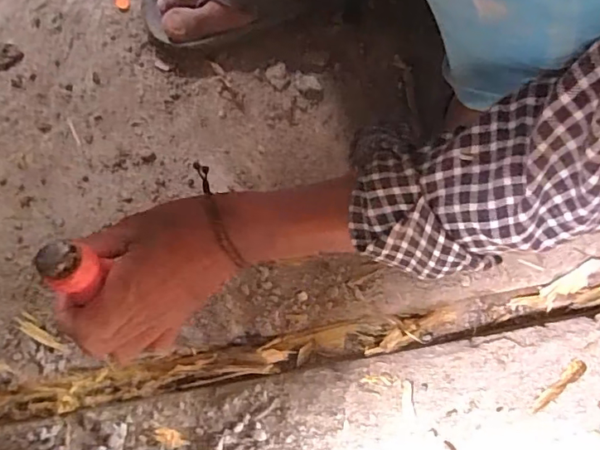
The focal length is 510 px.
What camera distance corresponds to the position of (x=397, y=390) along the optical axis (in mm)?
430

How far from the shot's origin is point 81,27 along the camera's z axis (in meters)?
0.597

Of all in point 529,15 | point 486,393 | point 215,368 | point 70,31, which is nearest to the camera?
point 529,15

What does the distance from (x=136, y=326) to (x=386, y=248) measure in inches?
6.57

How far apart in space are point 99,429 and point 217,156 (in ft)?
0.906

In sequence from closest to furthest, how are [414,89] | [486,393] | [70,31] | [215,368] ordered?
1. [486,393]
2. [215,368]
3. [414,89]
4. [70,31]

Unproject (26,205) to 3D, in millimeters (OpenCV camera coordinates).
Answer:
(-264, -16, 550)

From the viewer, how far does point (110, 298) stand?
1.090ft

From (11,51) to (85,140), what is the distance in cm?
13.1

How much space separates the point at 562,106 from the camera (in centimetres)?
21.8

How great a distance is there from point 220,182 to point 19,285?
8.27 inches

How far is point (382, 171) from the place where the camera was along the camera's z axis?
0.301 metres

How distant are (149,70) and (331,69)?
0.190 m

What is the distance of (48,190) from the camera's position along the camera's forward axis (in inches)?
21.81

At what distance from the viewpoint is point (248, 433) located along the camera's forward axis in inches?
17.09

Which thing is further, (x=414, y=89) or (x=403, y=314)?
(x=414, y=89)

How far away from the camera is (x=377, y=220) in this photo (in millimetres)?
302

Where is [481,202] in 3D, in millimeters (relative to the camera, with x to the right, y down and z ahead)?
(100, -12, 271)

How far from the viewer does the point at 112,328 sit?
33.2cm

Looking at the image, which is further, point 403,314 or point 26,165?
point 26,165

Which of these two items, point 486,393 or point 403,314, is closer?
point 486,393

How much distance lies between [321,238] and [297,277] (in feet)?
0.484

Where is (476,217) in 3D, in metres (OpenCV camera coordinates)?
(0.098, -0.004, 0.272)
